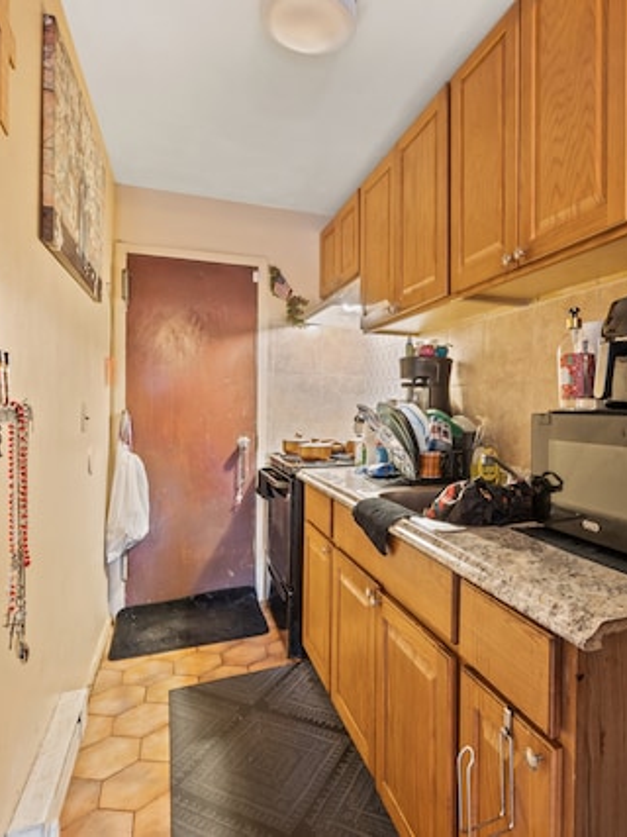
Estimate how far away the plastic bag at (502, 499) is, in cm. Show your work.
Edges: (431, 503), (561, 490)
Actual size ≈ 33.3 cm
Size in the image = √((561 − 431)² + (503 − 490)²) = 131 px
Focal length ≈ 490 px
Depth = focal length × actual size ÷ size in the image = 490 × 33.3 ÷ 131 = 124.6 cm
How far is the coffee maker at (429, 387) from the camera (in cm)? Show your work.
Edges: (424, 356), (424, 410)
Actual size ≈ 24.3 cm
Size in the image = 410 − 356 = 54 px
Depth = focal length × actual size ÷ size in the image = 490 × 24.3 ÷ 54 = 220.5 cm
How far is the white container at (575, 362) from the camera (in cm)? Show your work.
Edges: (578, 307), (569, 406)
Actual size ≈ 25.8 cm
Size in the image = √((578 − 569)² + (406 − 307)²) = 99 px
Depth = focal length × actual size ÷ size in the image = 490 × 25.8 ÷ 99 = 127.7 cm
